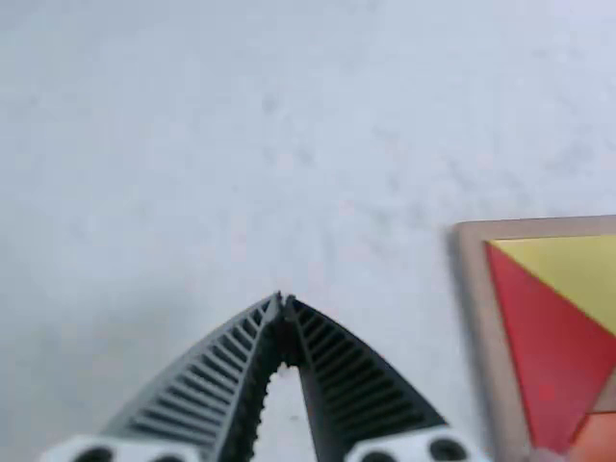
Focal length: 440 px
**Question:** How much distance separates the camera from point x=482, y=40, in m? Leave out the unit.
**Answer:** 0.228

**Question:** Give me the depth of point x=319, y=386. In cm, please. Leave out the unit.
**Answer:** 9.8

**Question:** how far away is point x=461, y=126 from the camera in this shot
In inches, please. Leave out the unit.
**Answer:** 8.4

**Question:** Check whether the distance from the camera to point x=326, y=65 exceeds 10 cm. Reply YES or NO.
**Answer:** YES.

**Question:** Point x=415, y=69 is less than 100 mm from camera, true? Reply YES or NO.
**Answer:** NO.

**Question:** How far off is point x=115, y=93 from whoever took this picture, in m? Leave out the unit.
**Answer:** 0.216

